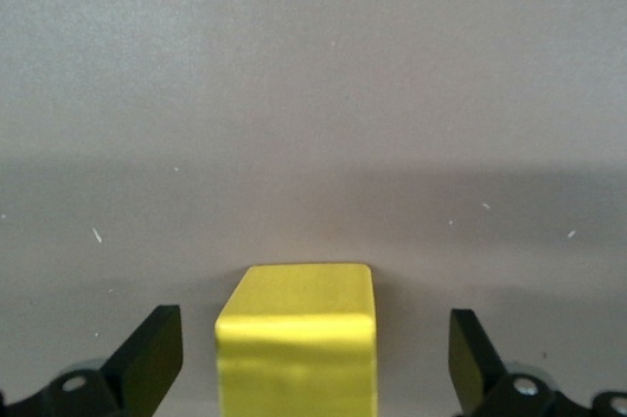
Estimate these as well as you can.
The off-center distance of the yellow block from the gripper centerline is 0.6 centimetres left.
